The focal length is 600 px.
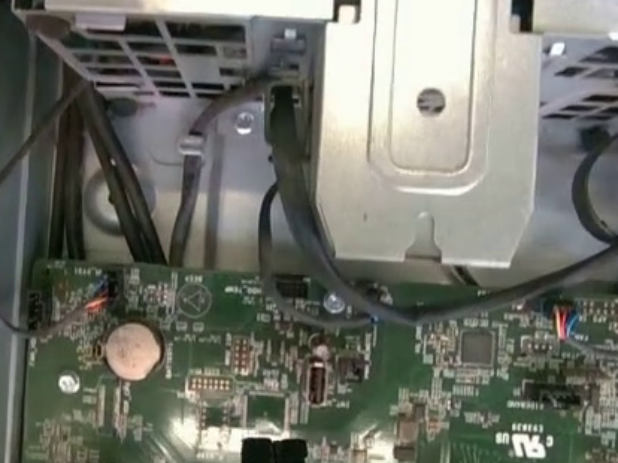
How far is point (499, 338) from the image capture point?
0.220 meters

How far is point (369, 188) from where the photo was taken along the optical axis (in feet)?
0.437

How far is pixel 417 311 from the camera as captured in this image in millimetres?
204

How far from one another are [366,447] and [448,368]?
0.134ft

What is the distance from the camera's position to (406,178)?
13.4 cm

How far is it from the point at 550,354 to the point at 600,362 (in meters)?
0.018

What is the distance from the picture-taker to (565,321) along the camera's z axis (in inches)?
7.96

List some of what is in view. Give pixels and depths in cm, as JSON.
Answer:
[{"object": "metal drive cage", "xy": [429, 139], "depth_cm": 13.5}]

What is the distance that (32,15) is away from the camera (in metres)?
0.135

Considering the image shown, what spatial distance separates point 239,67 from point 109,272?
8.8cm

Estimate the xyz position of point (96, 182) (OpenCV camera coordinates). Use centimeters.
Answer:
(-8.2, -1.9, 22.2)

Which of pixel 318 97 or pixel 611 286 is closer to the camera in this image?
pixel 318 97

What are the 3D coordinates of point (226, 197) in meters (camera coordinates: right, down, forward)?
(-0.032, -0.013, 0.226)

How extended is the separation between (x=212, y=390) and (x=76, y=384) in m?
0.049

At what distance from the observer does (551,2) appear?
14.0 cm

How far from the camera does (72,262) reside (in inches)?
8.20

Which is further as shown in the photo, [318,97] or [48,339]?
[48,339]

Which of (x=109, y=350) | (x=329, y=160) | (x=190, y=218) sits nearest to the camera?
(x=329, y=160)
